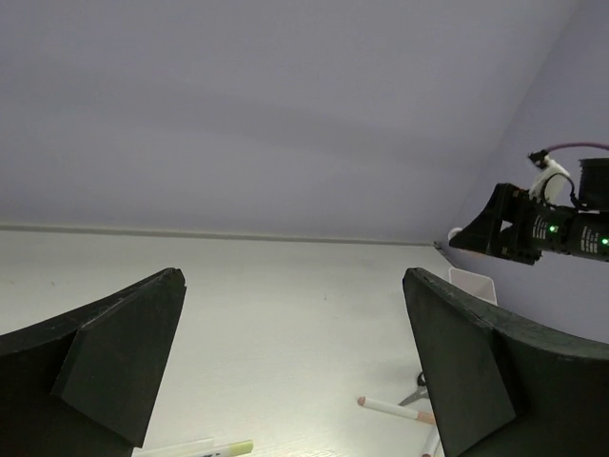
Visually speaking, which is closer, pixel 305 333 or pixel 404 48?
pixel 305 333

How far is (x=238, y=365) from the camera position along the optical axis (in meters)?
0.549

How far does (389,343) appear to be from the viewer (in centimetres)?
68.6

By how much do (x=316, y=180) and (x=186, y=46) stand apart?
384 mm

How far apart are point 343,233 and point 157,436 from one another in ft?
2.192

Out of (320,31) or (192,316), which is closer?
(192,316)

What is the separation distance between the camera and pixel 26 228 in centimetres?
67.4

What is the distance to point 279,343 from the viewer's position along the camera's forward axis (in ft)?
1.995

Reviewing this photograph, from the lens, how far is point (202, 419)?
46.5 centimetres

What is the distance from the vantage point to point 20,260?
59.3 centimetres

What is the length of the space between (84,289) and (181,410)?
0.262 m

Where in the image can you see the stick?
[195,447]

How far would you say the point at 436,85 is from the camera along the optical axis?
2.716 ft

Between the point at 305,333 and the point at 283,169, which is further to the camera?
the point at 283,169

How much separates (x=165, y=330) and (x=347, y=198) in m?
0.821

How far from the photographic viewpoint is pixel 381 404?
564mm

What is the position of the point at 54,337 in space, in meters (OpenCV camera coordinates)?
(-0.054, 0.022, 0.078)

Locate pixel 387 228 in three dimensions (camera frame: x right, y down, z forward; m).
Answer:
(0.225, -0.014, 1.040)
